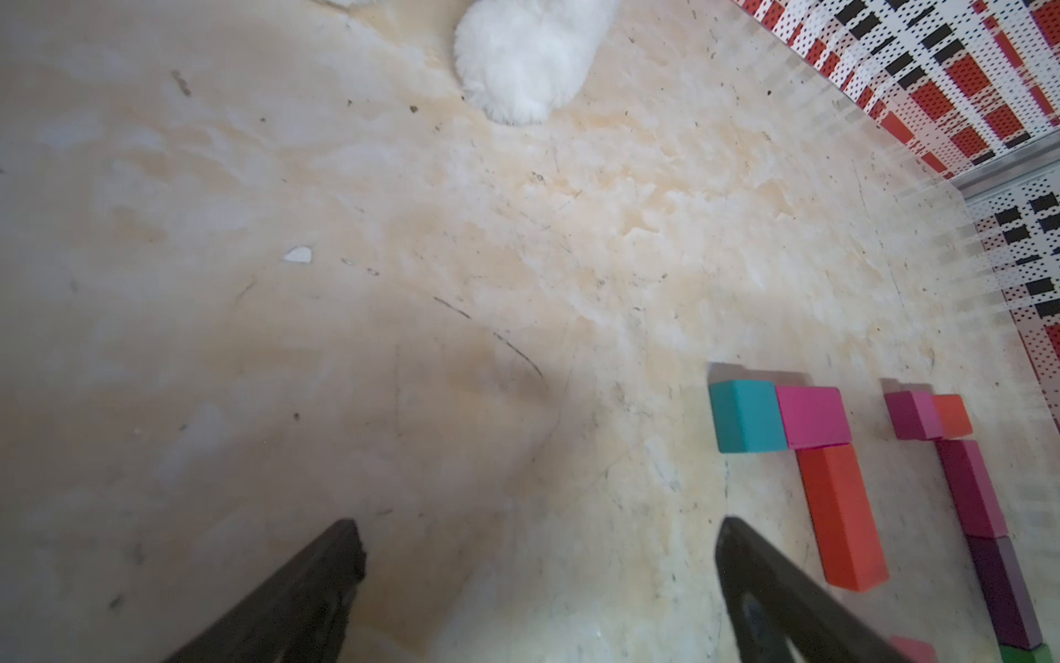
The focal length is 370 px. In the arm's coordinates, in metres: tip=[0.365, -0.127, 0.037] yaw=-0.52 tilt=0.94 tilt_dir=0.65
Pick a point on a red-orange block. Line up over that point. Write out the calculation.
Red-orange block: pixel (837, 498)
Spot straight below the gripper: (495, 528)
Error right in the picture: about 0.170 m
Error up in the picture: about 0.004 m
Picture right, in the arm's axes = (cos(yaw), sin(yaw)) = (cos(-0.52), sin(-0.52)) = (0.868, -0.497)
Picture up, in the arm's axes = (-sin(yaw), cos(yaw)) = (0.497, 0.868)
Move = error right * picture right + error up * picture up = 0.170 * (0.868, -0.497) + 0.004 * (0.497, 0.868) = (0.150, -0.081) m
Goal = tip + move = (0.365, -0.127) + (0.150, -0.081) = (0.515, -0.208) m
Distance to move = sqrt(0.150^2 + (-0.081)^2) = 0.170 m
Lined up before the move (within 0.02 m)? 0.170 >= 0.02, so no
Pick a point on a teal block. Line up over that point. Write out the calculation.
Teal block: pixel (748, 424)
Spot straight below the gripper: (495, 528)
Error right in the picture: about 0.112 m
Error up in the picture: about 0.034 m
Picture right, in the arm's axes = (cos(yaw), sin(yaw)) = (cos(-0.52), sin(-0.52)) = (0.868, -0.497)
Picture up, in the arm's axes = (-sin(yaw), cos(yaw)) = (0.497, 0.868)
Move = error right * picture right + error up * picture up = 0.112 * (0.868, -0.497) + 0.034 * (0.497, 0.868) = (0.114, -0.026) m
Goal = tip + move = (0.365, -0.127) + (0.114, -0.026) = (0.479, -0.153) m
Distance to move = sqrt(0.114^2 + (-0.026)^2) = 0.117 m
Lined up before the move (within 0.02 m)? 0.117 >= 0.02, so no
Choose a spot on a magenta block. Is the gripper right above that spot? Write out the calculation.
Magenta block: pixel (811, 406)
Spot straight below the gripper: (495, 528)
Error right in the picture: about 0.164 m
Error up in the picture: about 0.046 m
Picture right, in the arm's axes = (cos(yaw), sin(yaw)) = (cos(-0.52), sin(-0.52)) = (0.868, -0.497)
Picture up, in the arm's axes = (-sin(yaw), cos(yaw)) = (0.497, 0.868)
Move = error right * picture right + error up * picture up = 0.164 * (0.868, -0.497) + 0.046 * (0.497, 0.868) = (0.165, -0.042) m
Goal = tip + move = (0.365, -0.127) + (0.165, -0.042) = (0.530, -0.169) m
Distance to move = sqrt(0.165^2 + (-0.042)^2) = 0.170 m
Lined up (within 0.02 m)? 0.170 >= 0.02, so no
